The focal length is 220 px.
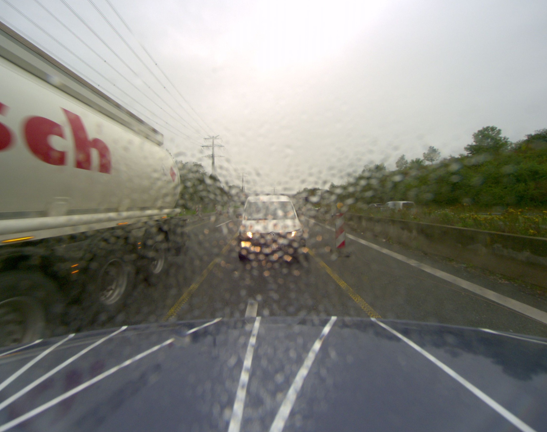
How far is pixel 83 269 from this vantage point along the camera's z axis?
249 cm

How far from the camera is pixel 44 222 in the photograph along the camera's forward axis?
7.11ft

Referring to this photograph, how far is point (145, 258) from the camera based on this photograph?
385 cm

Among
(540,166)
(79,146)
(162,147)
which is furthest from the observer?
(540,166)

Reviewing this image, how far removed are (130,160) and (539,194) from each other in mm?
56526

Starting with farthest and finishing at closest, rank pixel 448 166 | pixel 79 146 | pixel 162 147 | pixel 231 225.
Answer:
pixel 448 166 → pixel 231 225 → pixel 162 147 → pixel 79 146

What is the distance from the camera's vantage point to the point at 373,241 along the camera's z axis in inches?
369

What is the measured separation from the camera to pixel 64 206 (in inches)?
92.2

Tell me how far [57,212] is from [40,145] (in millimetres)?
701

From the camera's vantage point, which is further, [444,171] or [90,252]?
[444,171]

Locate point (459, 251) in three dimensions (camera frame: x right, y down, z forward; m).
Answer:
(4.32, 0.81, 5.63)

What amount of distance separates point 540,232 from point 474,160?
60.5 metres

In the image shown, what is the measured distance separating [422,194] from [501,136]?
2574 centimetres

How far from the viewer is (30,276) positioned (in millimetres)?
1915

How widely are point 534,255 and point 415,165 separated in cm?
7824

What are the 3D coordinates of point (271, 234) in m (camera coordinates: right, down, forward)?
(-0.10, 0.45, 5.60)

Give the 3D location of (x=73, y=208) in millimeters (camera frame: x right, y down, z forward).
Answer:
(-2383, -87, 2477)

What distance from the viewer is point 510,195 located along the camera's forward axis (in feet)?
133

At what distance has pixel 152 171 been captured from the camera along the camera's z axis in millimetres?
4250

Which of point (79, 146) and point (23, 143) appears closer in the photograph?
point (23, 143)

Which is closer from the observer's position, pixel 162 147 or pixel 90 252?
pixel 90 252

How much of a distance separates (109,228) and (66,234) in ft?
2.25

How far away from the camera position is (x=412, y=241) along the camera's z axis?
24.5 ft
